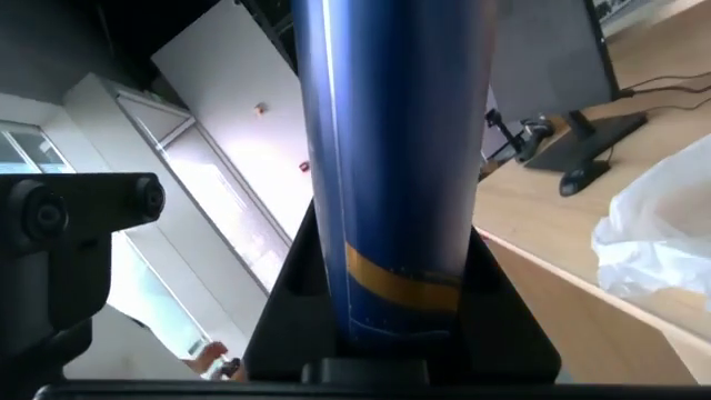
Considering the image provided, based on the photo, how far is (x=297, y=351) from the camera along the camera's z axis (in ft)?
0.21

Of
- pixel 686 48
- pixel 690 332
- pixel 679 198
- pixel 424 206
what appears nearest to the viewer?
pixel 424 206

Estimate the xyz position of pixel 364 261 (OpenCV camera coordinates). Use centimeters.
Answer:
(0.2, 1.0, 6.1)

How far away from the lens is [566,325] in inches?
44.24

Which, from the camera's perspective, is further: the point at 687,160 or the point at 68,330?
the point at 687,160

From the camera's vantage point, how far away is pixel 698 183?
38.6 cm

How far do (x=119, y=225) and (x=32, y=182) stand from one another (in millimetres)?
50

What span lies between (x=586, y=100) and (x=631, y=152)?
12.1 cm

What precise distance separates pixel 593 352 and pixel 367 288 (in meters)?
1.39

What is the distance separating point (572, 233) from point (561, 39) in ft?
1.23

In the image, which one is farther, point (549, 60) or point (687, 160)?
point (549, 60)

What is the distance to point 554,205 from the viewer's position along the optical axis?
2.052 feet

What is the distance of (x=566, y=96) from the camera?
708 mm

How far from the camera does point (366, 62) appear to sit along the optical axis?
4.8 cm

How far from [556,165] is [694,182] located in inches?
15.07

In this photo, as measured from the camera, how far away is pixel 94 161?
2.72 metres

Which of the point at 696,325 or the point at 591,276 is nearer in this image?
the point at 696,325

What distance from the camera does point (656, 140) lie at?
1.918 feet

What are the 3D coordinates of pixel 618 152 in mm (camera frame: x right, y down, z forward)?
(469, -84, 636)

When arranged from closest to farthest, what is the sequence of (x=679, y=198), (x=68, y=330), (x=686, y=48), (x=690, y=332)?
(x=68, y=330) < (x=690, y=332) < (x=679, y=198) < (x=686, y=48)

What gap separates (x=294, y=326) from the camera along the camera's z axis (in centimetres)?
7.0

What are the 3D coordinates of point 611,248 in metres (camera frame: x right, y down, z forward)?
(0.235, 0.044, 0.327)

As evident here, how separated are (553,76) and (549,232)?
1.196ft
